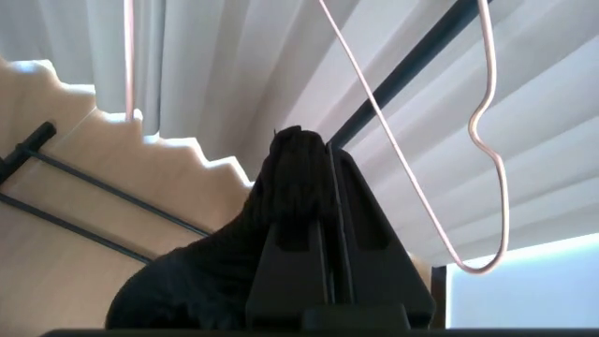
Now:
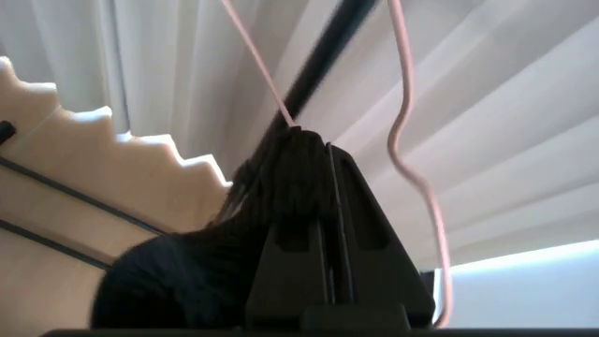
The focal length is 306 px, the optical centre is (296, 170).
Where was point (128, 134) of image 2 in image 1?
[156, 136]
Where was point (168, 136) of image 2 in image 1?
[194, 139]
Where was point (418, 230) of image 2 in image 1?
[433, 226]
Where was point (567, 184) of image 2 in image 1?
[576, 180]
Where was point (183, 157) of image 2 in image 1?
[208, 159]
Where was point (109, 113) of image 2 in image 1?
[139, 116]
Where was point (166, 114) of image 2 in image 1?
[196, 116]
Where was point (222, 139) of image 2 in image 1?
[245, 142]
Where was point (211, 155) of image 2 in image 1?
[234, 157]
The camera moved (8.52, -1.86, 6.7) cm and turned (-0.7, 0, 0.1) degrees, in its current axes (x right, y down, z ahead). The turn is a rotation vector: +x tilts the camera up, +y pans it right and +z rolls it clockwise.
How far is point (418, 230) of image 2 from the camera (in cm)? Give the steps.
Same point in image 1: (433, 226)
Lens distortion: small
Without the rotation = (433, 226) rotated by (0.7, 0, -0.1) degrees = (433, 222)
Disparity in x = 433 - 418 = 15 px
Pixels from centre = 433 - 296 = 137 px
Depth = (focal length * move right - pixels from centre * move ahead) / disparity = (306 * 8.52 - 137 * 6.7) / 15 = (2607.12 - 917.9) / 15 = 1689.22 / 15 = 112.6 cm
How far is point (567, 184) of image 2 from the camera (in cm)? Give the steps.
Same point in image 1: (576, 180)
Lens distortion: small
Without the rotation = (576, 180) rotated by (0.7, 0, -0.1) degrees = (576, 176)
Disparity in x = 576 - 567 = 9 px, too small to triangulate
Depth: about 74.9 cm
